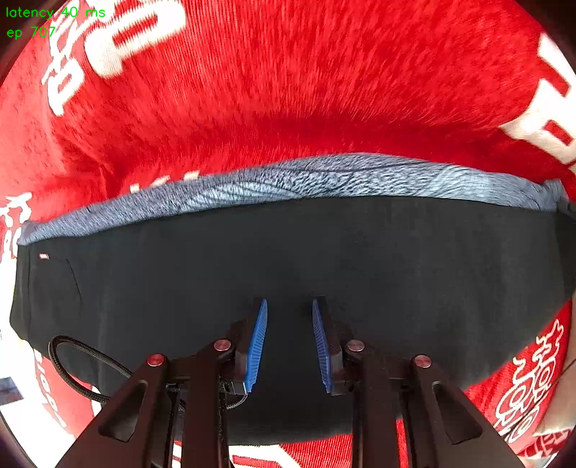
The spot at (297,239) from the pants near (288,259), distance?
14 millimeters
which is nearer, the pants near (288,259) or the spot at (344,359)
the spot at (344,359)
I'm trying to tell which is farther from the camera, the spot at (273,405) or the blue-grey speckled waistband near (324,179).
the blue-grey speckled waistband near (324,179)
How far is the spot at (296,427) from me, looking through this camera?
98 millimeters
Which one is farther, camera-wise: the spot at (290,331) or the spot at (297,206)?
the spot at (297,206)
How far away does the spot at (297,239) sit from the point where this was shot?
143 millimeters
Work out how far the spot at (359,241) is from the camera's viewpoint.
139 millimeters
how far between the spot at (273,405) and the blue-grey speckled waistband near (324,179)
144 millimeters
